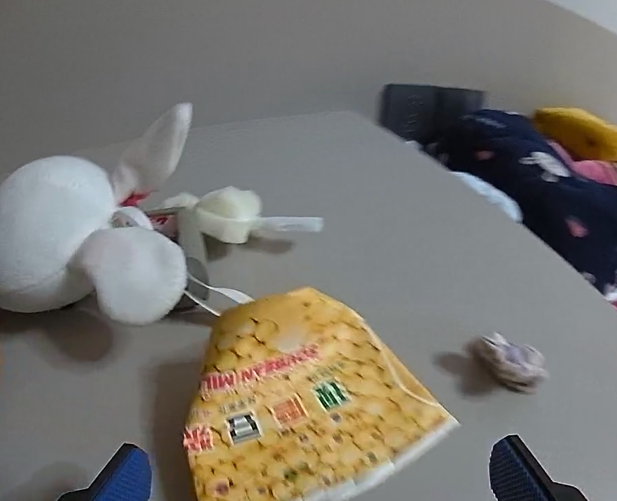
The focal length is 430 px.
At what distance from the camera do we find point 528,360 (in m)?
0.179

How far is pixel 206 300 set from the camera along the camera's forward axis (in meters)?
0.218

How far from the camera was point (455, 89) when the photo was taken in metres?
0.546

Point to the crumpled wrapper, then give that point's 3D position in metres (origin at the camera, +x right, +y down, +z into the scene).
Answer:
(510,361), at (0.094, 0.049, 0.177)

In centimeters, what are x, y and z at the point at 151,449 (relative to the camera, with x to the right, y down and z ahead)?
(-6.4, 7.7, 14.8)

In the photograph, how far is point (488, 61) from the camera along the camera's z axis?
54.4 cm

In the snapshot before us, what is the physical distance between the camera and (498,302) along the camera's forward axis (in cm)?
23.2

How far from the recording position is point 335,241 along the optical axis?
27.2 cm

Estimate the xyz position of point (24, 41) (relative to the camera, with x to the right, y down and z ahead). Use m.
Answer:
(-0.275, -0.221, 0.312)

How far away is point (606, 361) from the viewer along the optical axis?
19.6 cm

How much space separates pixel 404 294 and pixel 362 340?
70mm

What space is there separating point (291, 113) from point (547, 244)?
319mm

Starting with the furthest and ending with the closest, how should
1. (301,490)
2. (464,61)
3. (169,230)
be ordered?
(464,61) > (169,230) > (301,490)

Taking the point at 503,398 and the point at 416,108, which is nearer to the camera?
the point at 503,398

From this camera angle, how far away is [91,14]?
332 millimetres

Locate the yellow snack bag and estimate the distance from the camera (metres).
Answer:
(299, 401), 0.151 metres

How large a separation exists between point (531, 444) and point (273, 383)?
11.8cm

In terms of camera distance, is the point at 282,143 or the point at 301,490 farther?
the point at 282,143

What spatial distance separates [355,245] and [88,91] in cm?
32.3
